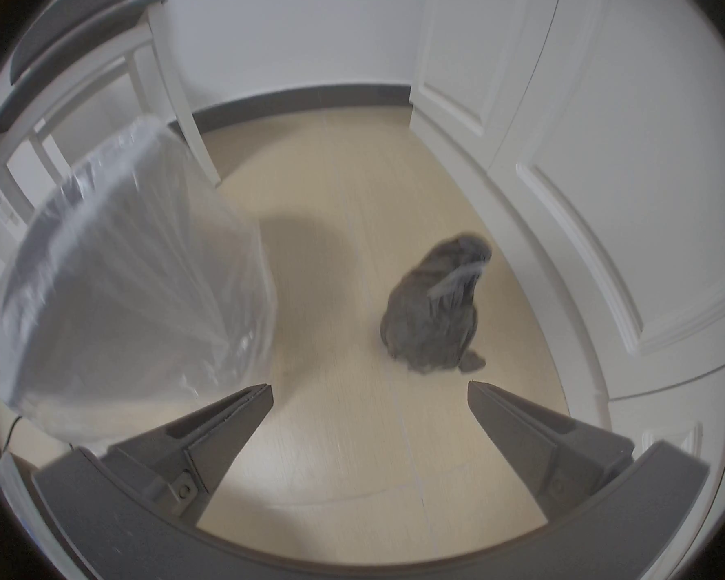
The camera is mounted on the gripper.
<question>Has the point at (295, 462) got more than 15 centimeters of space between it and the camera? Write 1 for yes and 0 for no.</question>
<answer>1</answer>
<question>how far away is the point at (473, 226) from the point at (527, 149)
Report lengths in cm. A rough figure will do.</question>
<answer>Looks like 17 centimeters.</answer>
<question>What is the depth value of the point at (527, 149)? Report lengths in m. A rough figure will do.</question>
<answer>Its depth is about 0.22 meters.</answer>
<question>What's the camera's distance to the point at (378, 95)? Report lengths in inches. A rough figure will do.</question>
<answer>Roughly 23 inches.</answer>
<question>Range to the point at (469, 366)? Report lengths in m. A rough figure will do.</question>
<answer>That's 0.19 meters.</answer>
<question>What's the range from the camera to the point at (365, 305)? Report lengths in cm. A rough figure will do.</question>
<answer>29 centimeters or so.</answer>
